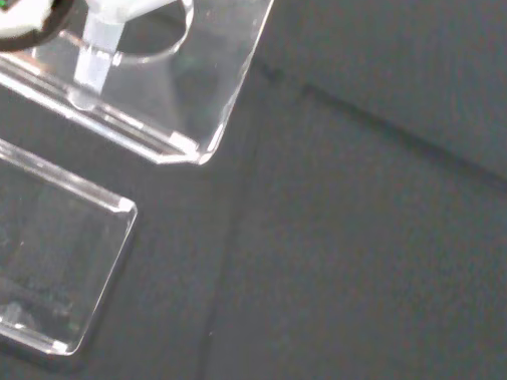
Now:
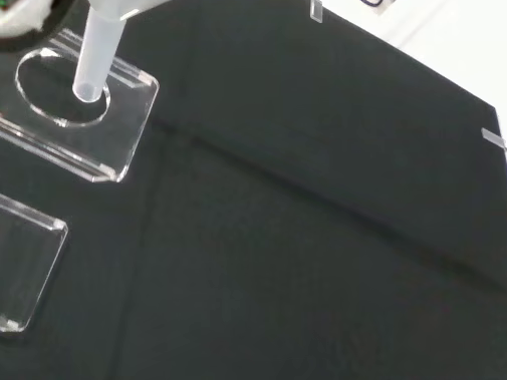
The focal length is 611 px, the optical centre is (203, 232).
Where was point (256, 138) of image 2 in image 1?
[386, 86]
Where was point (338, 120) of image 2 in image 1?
[493, 62]
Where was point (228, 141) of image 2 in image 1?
[349, 91]
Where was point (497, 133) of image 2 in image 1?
out of view
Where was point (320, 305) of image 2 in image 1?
[473, 314]
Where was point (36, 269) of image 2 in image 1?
[95, 266]
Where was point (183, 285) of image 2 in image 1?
[288, 287]
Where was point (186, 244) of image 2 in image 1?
[293, 230]
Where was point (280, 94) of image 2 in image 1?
[417, 28]
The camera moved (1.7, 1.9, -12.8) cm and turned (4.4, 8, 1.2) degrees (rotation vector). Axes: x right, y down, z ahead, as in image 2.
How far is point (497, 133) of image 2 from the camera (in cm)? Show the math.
Match in image 1: out of view, so can't triangulate
Depth ≈ 91.2 cm
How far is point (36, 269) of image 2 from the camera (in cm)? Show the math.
Match in image 1: (95, 266)
Lens distortion: small
Without the rotation = (95, 266) rotated by (-4.4, -8, -1.2) degrees = (4, 319)
Disparity in y = 319 - 269 = 50 px
Pixels from centre = 319 - 232 = 87 px
Depth = (focal length * move down - pixels from centre * move ahead) / disparity = (611 * 1.9 - 87 * (-12.8)) / 50 = (1160.9 - (-1113.6)) / 50 = 2274.5 / 50 = 45.5 cm
